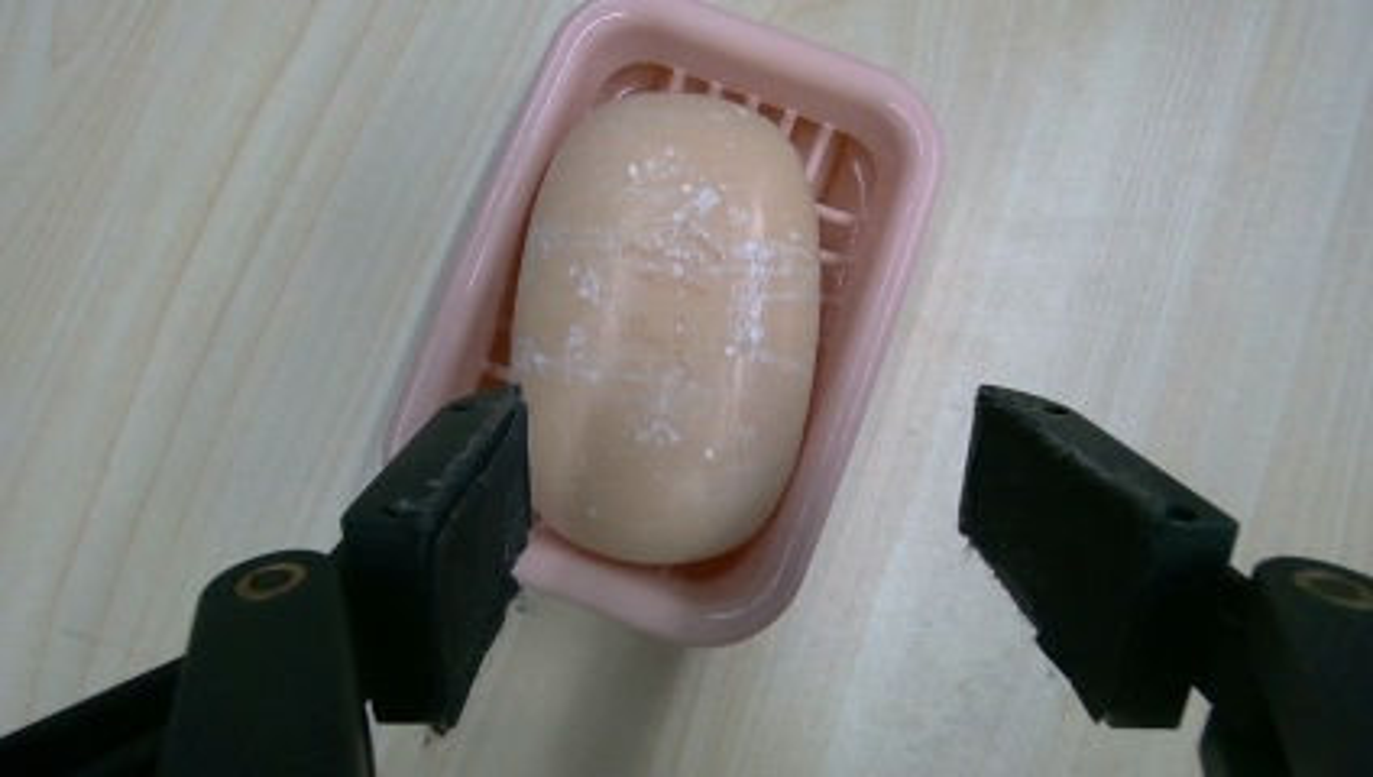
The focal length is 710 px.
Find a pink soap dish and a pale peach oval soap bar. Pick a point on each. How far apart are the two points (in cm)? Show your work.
Pink soap dish: at (633, 46), depth ≈ 15.3 cm
Pale peach oval soap bar: at (668, 270), depth ≈ 12.7 cm
Gap in the image plane ≈ 5.4 cm
Depth gap = 15.3 − 12.7 = 2.6 cm
Straight-line distance = √(gap in the image plane² + depth gap²) = √(5.4² + 2.6²) = 6.0 cm
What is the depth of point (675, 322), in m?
0.126
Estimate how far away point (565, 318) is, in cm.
12.7
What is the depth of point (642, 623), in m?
0.132
